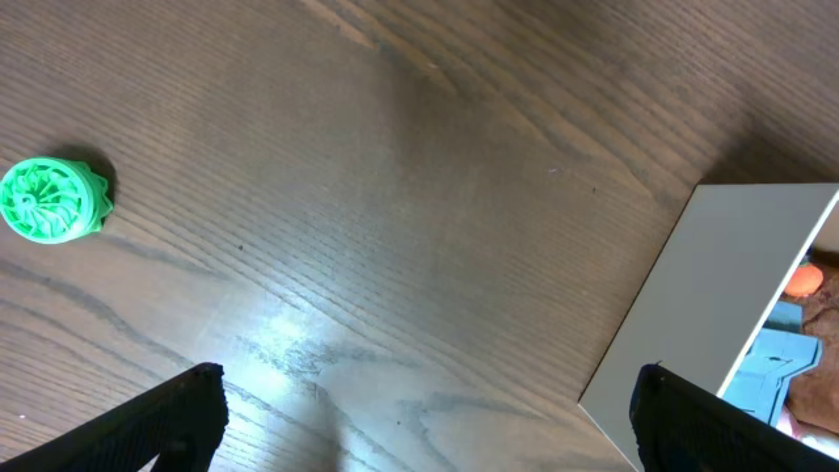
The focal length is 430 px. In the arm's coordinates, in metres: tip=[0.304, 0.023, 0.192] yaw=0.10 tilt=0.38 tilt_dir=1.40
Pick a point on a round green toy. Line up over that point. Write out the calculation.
Round green toy: at (57, 205)
Spot straight below the gripper: (390, 259)
Gap right in the picture ≈ -0.198 m
Gap up in the picture ≈ 0.038 m
Picture right, in the arm's axes = (cos(yaw), sin(yaw)) = (cos(0.10), sin(0.10)) = (0.995, 0.100)
Picture up, in the arm's axes = (-sin(yaw), cos(yaw)) = (-0.100, 0.995)
Move = gap right · picture right + gap up · picture up = -0.198 · (0.995, 0.100) + 0.038 · (-0.100, 0.995) = (-0.201, 0.018) m
New position = tip + move = (0.304, 0.023) + (-0.201, 0.018) = (0.103, 0.041) m
Length of the move = √((-0.201)² + 0.018²) = 0.202 m
Lined up to begin with (within 0.02 m)? 0.202 ≥ 0.02, so no
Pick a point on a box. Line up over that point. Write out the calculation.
Box: at (750, 227)
Spot straight below the gripper: (390, 259)
Gap right in the picture ≈ 0.209 m
Gap up in the picture ≈ 0.027 m
Picture right, in the arm's axes = (cos(yaw), sin(yaw)) = (cos(0.10), sin(0.10)) = (0.995, 0.100)
Picture up, in the arm's axes = (-sin(yaw), cos(yaw)) = (-0.100, 0.995)
Move = gap right · picture right + gap up · picture up = 0.209 · (0.995, 0.100) + 0.027 · (-0.100, 0.995) = (0.205, 0.048) m
New position = tip + move = (0.304, 0.023) + (0.205, 0.048) = (0.509, 0.071) m
Length of the move = √(0.205² + 0.048²) = 0.211 m
Lined up to begin with (within 0.02 m)? 0.211 ≥ 0.02, so no
